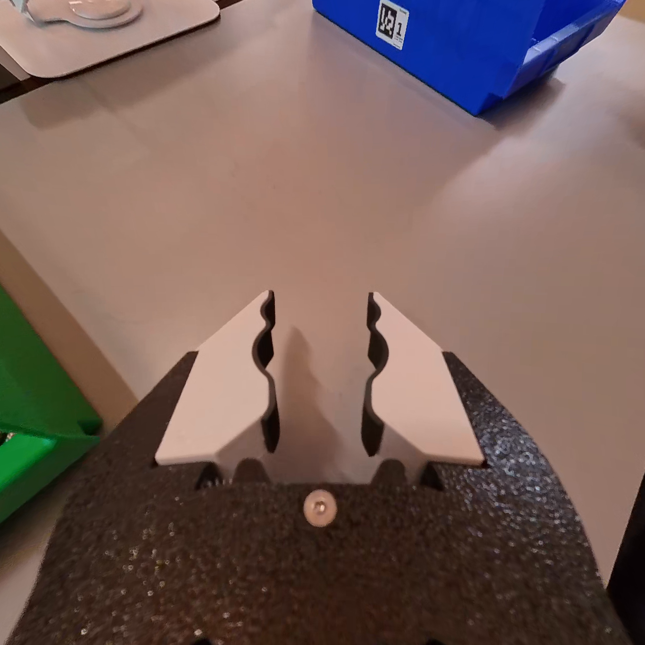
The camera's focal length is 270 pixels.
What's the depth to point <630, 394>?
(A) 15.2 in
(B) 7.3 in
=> B
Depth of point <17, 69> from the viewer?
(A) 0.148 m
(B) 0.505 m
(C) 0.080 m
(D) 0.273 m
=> D
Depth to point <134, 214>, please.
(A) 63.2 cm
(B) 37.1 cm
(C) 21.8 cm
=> C
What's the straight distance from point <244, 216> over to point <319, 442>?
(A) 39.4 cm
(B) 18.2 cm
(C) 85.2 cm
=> B
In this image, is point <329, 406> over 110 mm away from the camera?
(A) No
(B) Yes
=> B
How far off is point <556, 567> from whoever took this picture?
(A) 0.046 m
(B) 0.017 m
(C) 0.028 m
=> A
